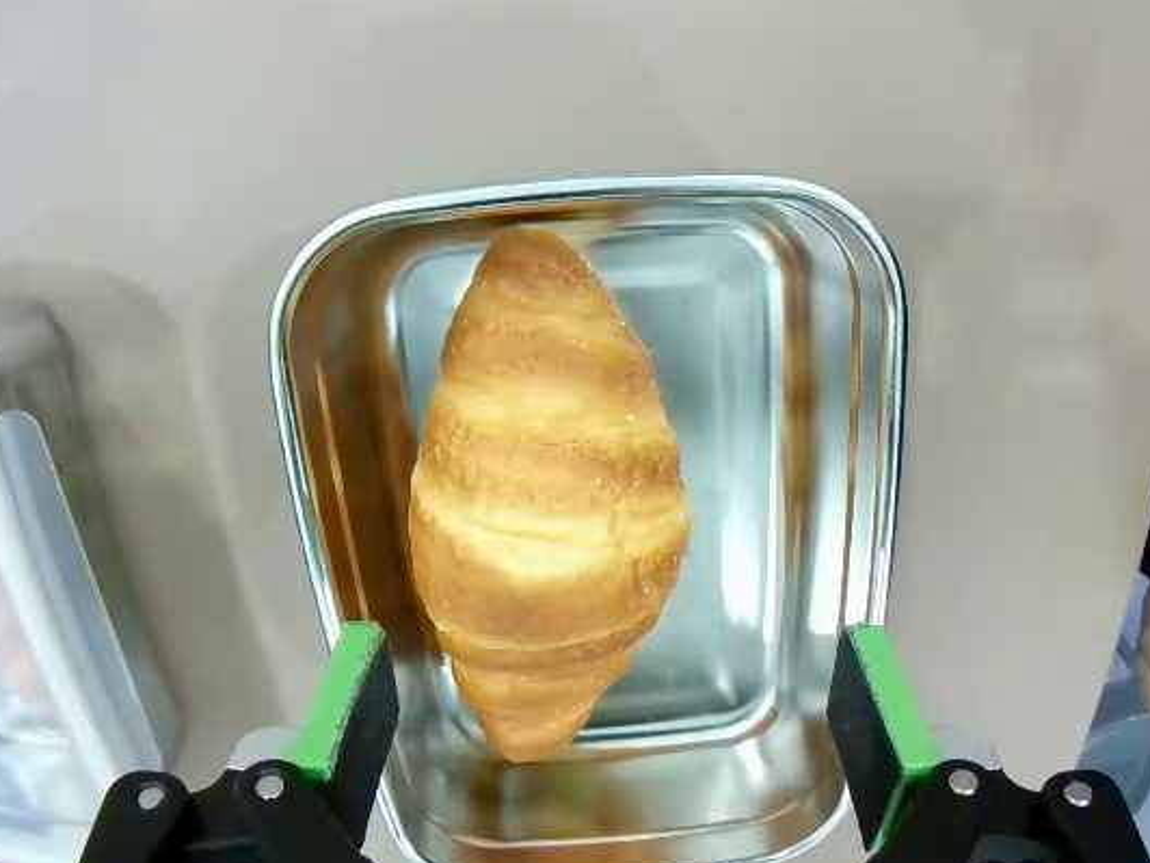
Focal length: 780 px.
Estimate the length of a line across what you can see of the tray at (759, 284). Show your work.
True size ≈ 12.9 cm
Opposite edges: (304, 544), (893, 517)
Apparent size = √((893 - 304)² + (544 - 517)²) = 590 px
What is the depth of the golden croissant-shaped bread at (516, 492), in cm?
18.2
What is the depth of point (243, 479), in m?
0.212
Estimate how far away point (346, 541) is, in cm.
17.2
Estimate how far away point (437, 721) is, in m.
0.226
